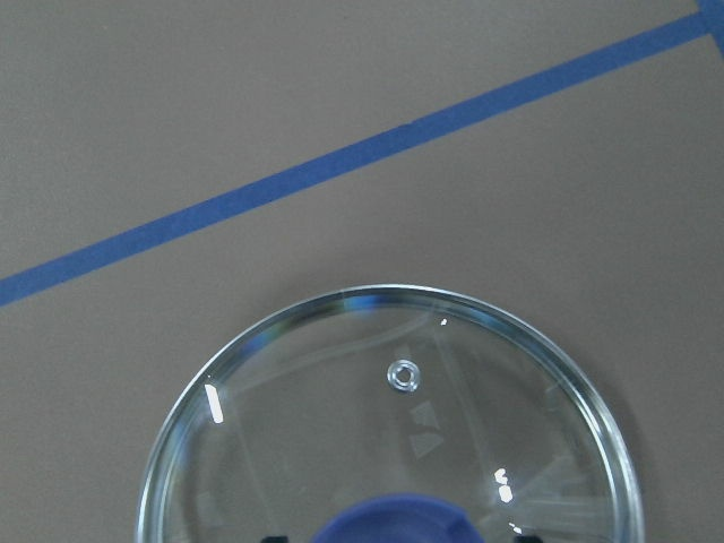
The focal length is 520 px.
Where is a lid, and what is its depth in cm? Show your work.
Pixel: (393, 413)
Edge pixels: (170, 414), (610, 414)
Size in pixels = 610 - 170 = 440 px
Real size ≈ 16.6 cm
Distance = focal length · real size / size in pixels = 520 · 16.6 / 440 = 19.6 cm
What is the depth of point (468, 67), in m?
0.214
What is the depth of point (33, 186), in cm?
21.3
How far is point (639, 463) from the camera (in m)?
0.199
